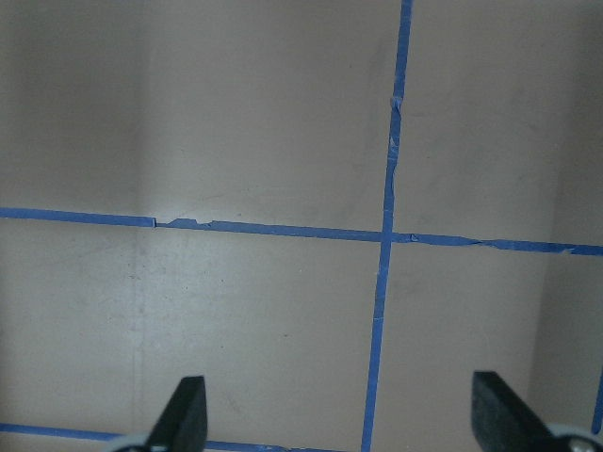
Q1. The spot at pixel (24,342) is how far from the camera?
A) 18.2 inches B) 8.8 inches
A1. A) 18.2 inches

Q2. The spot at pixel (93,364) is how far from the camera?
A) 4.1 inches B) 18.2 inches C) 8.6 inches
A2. B) 18.2 inches

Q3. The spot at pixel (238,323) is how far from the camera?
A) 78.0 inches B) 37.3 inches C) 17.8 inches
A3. C) 17.8 inches

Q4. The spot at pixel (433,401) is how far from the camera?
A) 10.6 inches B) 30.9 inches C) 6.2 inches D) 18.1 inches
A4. D) 18.1 inches

